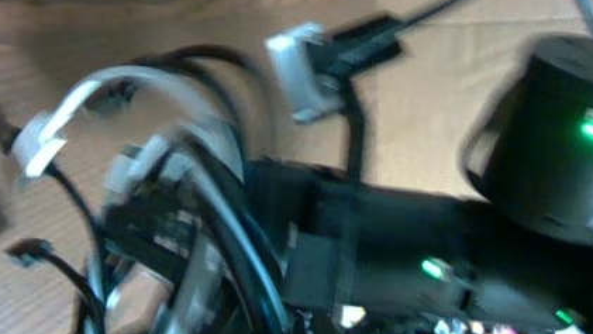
Not the pixel distance, the real one: how far is the point at 457,310 from the point at 541,121?
A) 8.2 cm
B) 4.1 cm
A)
The point at 272,81 — depth?
A) 48.3 cm
B) 28.8 cm
A)
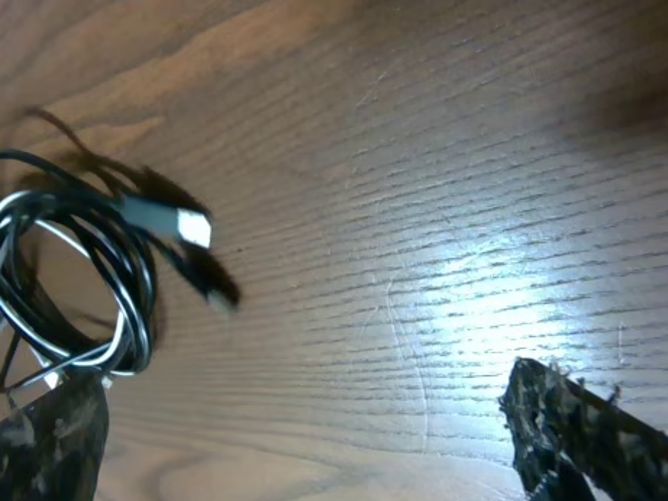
Not the pixel distance, the real one: how far is the point at 349,47 from the point at 558,270?
A) 19.9 cm
B) 9.3 cm
C) 42.7 cm
B)
The point at 558,270 — depth?
A) 14.7 cm
B) 22.0 cm
A)
